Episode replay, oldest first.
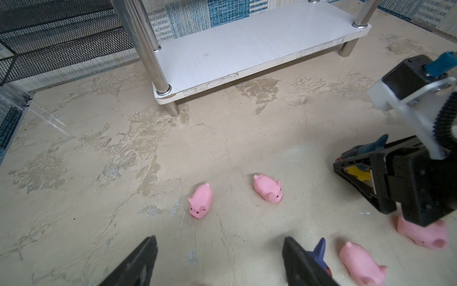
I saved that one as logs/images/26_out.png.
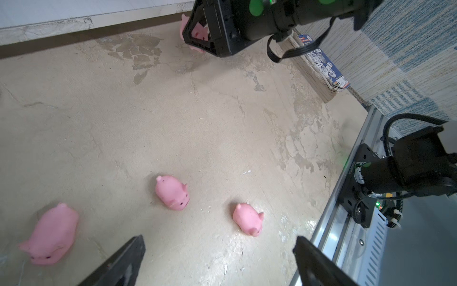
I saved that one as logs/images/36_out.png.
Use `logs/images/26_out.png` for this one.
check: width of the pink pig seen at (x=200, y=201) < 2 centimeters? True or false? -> False.
